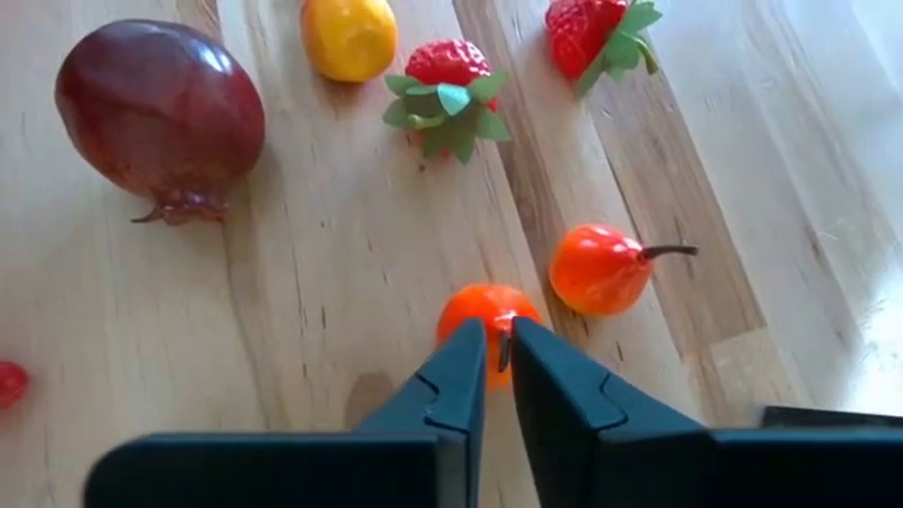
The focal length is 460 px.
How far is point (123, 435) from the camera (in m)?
0.122
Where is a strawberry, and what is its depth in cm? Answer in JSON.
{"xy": [447, 79], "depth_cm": 14.4}
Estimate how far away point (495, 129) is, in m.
0.149
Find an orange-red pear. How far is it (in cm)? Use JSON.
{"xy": [603, 268], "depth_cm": 14.5}
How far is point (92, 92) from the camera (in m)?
0.105
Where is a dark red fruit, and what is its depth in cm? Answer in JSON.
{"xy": [160, 116], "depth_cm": 10.9}
